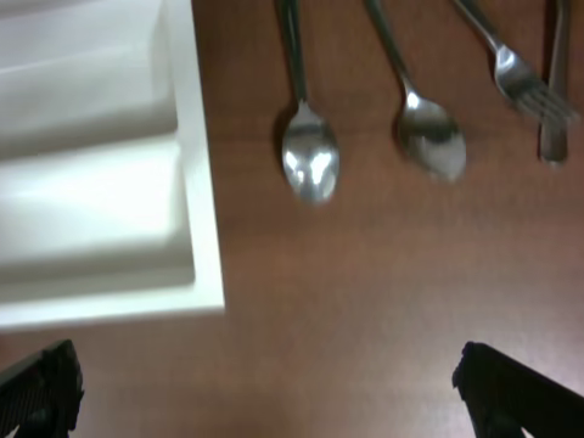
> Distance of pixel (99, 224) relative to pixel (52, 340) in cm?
10.6
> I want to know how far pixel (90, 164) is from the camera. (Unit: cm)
26.8
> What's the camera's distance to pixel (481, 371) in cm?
8.8
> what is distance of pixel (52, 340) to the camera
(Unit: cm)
31.4
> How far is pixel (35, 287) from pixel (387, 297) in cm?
27.3
